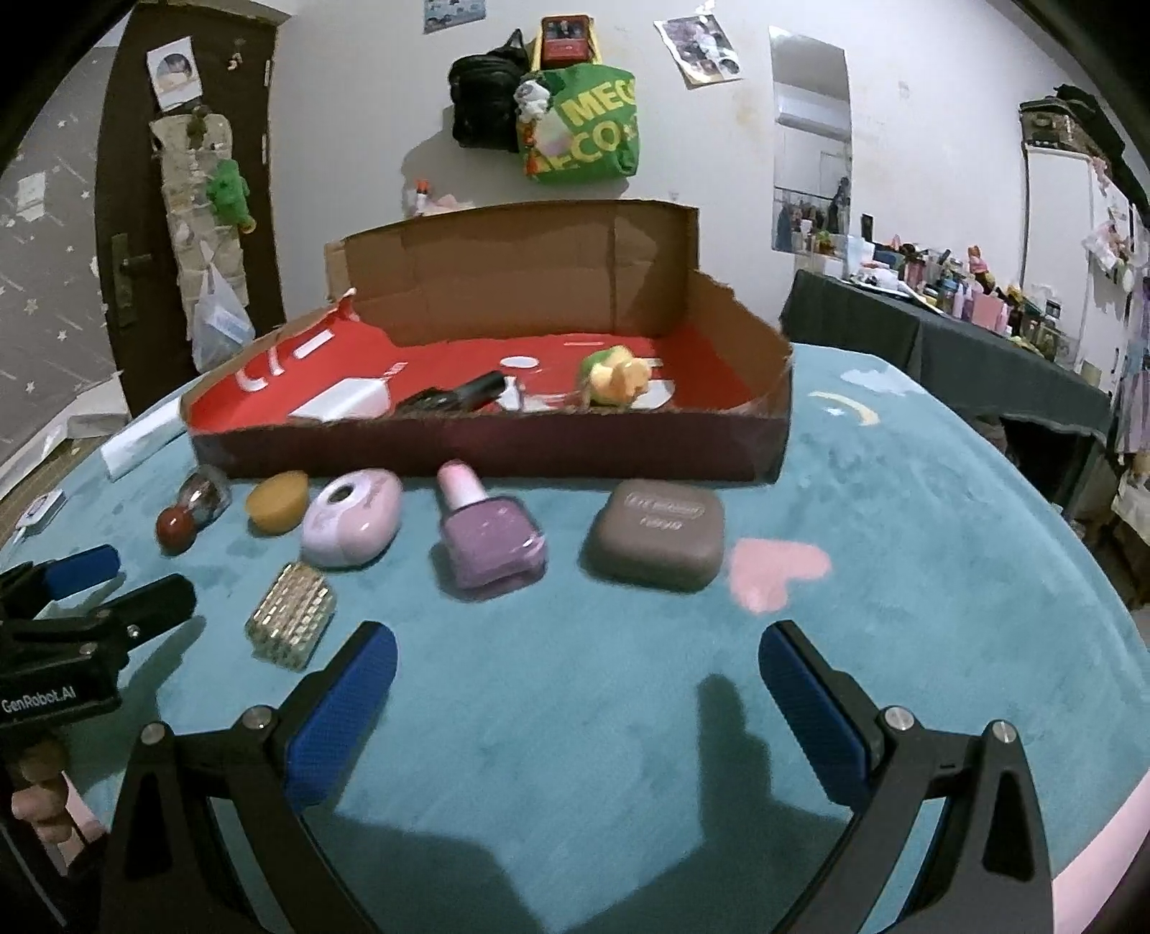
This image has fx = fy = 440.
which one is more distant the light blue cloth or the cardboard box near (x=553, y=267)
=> the cardboard box
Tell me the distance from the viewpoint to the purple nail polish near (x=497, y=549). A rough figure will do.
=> approximately 152 mm
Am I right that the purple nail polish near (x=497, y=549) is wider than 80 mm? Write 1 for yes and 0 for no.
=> 0
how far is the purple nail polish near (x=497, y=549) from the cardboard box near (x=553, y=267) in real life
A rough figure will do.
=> approximately 330 mm
